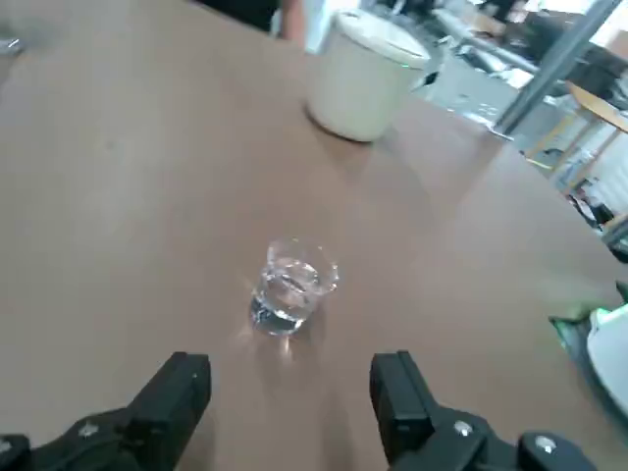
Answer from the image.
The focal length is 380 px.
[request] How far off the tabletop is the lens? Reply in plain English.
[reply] The camera is 232 mm above the tabletop.
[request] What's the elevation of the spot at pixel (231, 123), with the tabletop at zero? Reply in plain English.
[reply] The spot at pixel (231, 123) is 0 mm above the tabletop.
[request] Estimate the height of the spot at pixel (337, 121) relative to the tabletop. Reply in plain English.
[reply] The spot at pixel (337, 121) is 23 mm above the tabletop.
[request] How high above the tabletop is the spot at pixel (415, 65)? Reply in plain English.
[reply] The spot at pixel (415, 65) is 129 mm above the tabletop.
